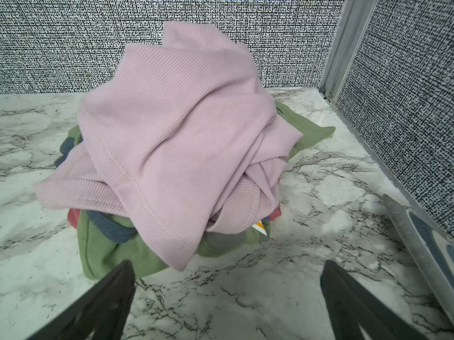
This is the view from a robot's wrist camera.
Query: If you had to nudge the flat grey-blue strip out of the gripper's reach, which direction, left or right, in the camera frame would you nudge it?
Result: right
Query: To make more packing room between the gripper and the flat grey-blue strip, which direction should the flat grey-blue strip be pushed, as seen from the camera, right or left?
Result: right
